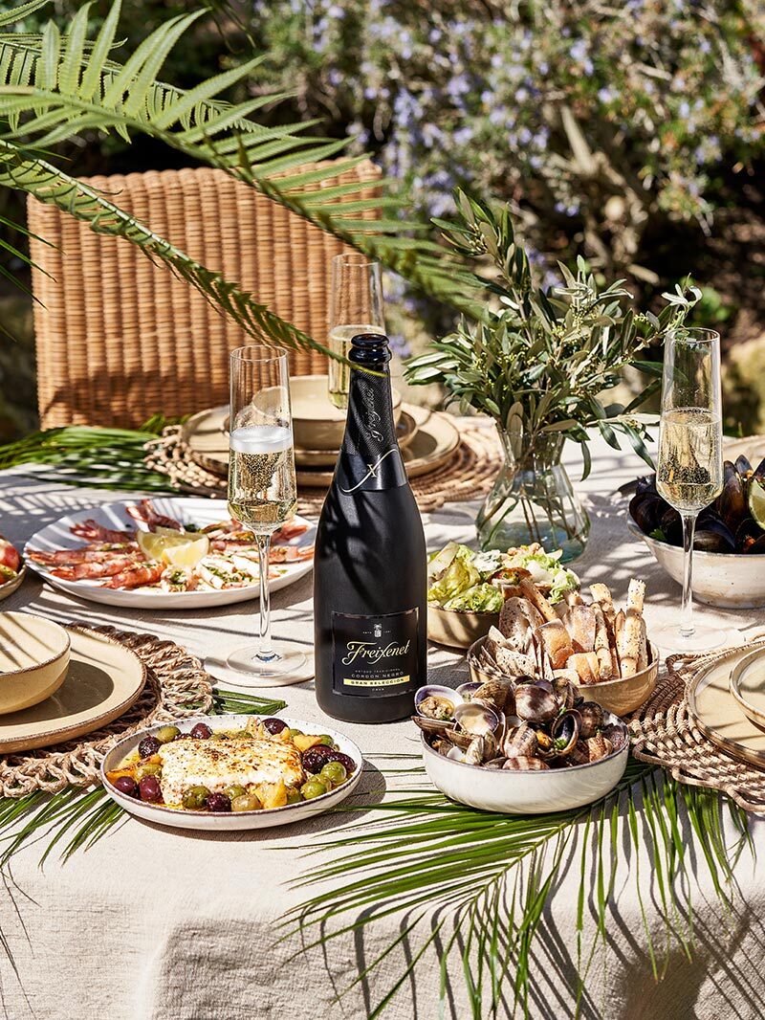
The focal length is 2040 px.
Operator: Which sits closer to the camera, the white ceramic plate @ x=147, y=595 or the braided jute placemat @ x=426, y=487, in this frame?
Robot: the white ceramic plate
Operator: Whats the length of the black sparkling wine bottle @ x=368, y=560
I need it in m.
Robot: 0.303 m
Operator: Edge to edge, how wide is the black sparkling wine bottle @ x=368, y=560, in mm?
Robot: 84 mm
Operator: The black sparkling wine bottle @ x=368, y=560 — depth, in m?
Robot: 1.590 m
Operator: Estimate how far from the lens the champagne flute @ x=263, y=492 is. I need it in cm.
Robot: 165.4 cm
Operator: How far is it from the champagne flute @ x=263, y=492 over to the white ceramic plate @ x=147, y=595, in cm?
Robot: 19.8 cm
